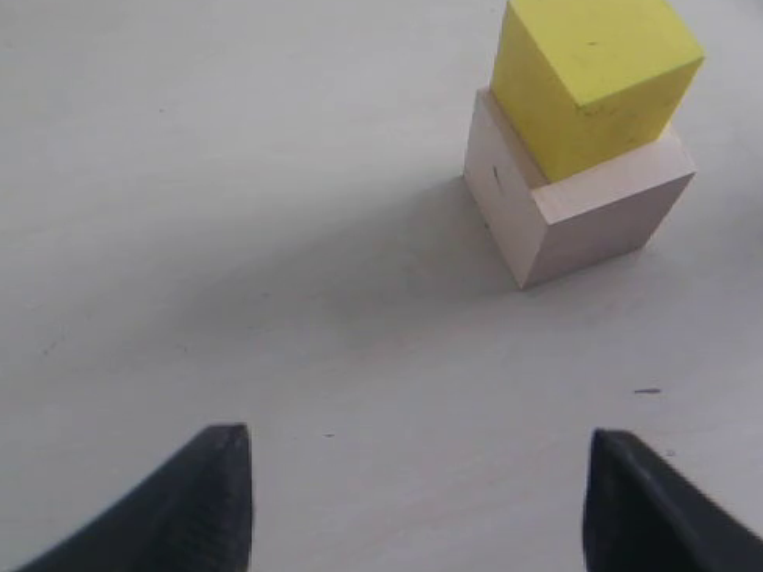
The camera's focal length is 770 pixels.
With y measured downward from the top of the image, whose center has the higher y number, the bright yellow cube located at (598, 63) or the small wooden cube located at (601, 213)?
the small wooden cube
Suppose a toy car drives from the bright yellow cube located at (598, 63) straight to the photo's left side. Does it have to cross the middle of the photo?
yes
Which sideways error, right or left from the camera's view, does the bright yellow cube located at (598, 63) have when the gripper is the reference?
right
